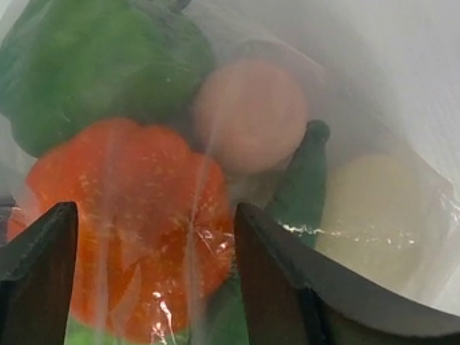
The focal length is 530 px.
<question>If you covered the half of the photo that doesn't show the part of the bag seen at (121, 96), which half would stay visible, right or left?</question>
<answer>Left</answer>
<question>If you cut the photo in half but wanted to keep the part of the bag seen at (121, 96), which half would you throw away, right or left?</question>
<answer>Right</answer>
